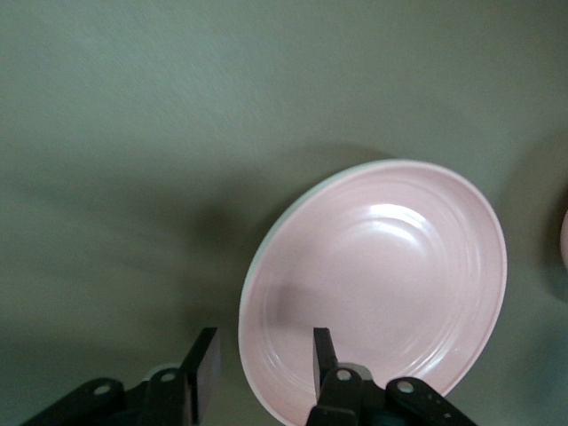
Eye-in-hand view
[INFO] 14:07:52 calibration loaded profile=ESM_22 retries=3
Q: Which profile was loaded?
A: ESM_22
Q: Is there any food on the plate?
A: No, it's empty.
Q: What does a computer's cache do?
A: It keeps frequently used data close at hand so it can be accessed faster.
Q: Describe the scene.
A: A shiny, pale pink plate rests on a plain grey-green surface, with two black gripper fingers reaching in from the bottom edge. One finger overlaps the plate's lower part while the other is to its left. A small part of another pinkish object shows at the right edge.
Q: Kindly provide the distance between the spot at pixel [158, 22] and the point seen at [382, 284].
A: Approx. 21.2 centimetres
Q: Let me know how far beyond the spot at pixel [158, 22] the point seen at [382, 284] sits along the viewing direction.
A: Approx. 6.5 centimetres
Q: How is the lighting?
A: Dim, with soft shadows and a glare on the plate.
